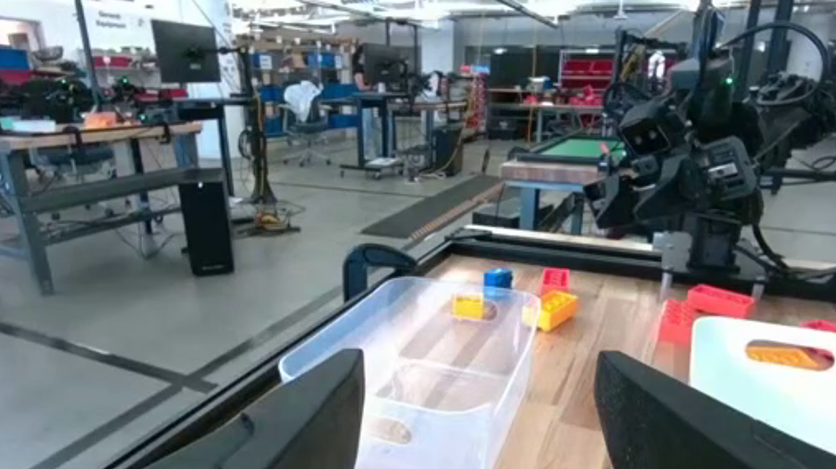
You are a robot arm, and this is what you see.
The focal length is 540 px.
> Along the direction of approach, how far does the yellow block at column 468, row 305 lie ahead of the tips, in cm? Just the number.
34.9
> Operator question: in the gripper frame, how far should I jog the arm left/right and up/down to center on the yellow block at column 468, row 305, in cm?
right 1.2 and down 12.5
